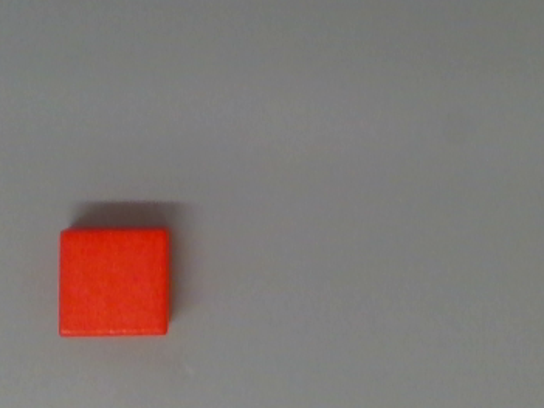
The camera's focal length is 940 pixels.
### Looking at the picture, what's the actual width of the red block?
45 mm

### Tell me the distance between the camera and the red block.
395 mm

